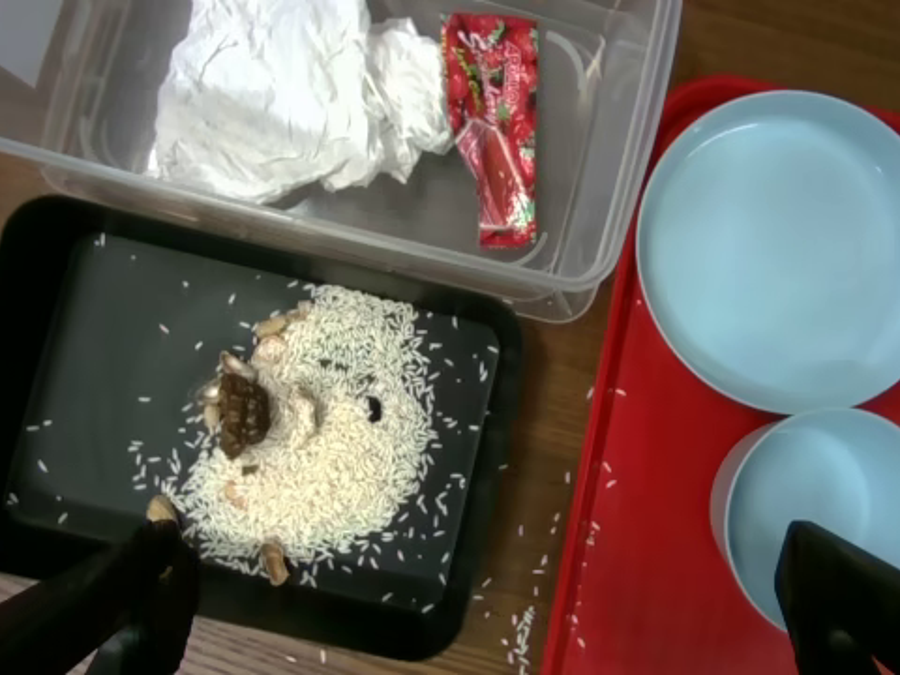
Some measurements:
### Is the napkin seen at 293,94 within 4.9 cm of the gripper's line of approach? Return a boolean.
false

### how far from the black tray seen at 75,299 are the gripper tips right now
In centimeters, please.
Around 33.8 cm to the black tray seen at 75,299.

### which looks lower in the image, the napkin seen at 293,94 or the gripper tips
The gripper tips are lower in the image.

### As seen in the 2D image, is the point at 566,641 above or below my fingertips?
In the 2D image, the point at 566,641 is below the fingertips.

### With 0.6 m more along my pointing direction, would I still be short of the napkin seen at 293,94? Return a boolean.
false

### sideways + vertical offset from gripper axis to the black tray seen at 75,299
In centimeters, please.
In the gripper's own frame, pointing the fingers straight at the black tray seen at 75,299 calls for a shift of 23.1 cm left and 5.6 cm down.

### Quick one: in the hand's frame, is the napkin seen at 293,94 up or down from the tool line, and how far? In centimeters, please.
The TCP, moving up or down in the gripper's own frame to center on the napkin seen at 293,94, needs to go 4.7 cm up.

